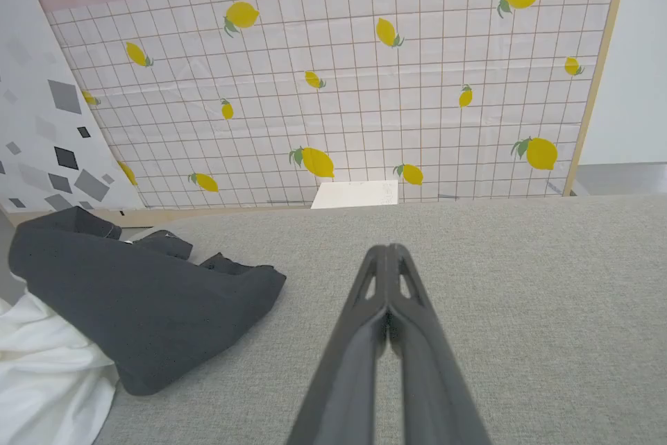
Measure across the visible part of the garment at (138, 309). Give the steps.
Actual size ≈ 17.0 cm
Edge pixels: (9, 267), (235, 341)
Apparent size = √((235 − 9)² + (341 − 267)²) = 238 px
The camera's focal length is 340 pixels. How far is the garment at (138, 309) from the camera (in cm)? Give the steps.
Distance = focal length × actual size ÷ apparent size = 340 × 17.0 ÷ 238 = 24.3 cm
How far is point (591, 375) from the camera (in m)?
0.218
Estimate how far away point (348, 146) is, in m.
0.895
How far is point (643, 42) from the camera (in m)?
0.869
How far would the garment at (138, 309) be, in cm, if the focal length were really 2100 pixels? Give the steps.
Distance = focal length × actual size ÷ apparent size = 2100 × 17.0 ÷ 238 = 150.0 cm
